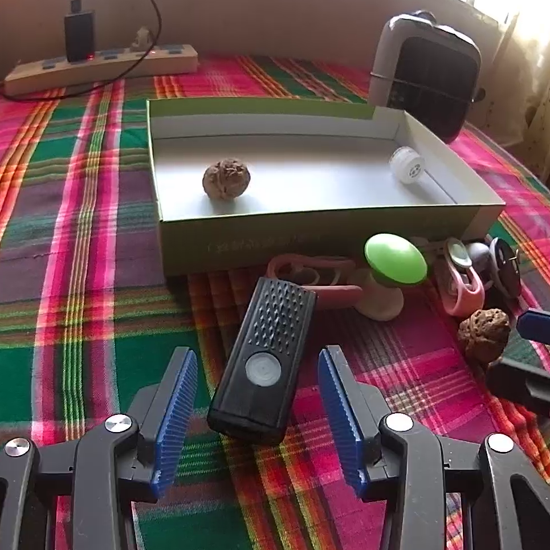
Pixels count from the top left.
Operator: Would a line sliding down from the top of the photo reach the round button at (266, 369) before the small white bottle at (408, 165)?
Robot: no
Operator: In a copy of this image mirrored left-to-right, is the small white bottle at (408, 165) to the right or left of the plugged charger?
Robot: left
Operator: If I put my fingers on the left side of the small white bottle at (408, 165), from the camera's view, are they between the small white bottle at (408, 165) and the plugged charger?
Robot: yes
Operator: If the picture loses rows of pixels from its top, does the plugged charger outlast the small white bottle at (408, 165)?
Robot: no
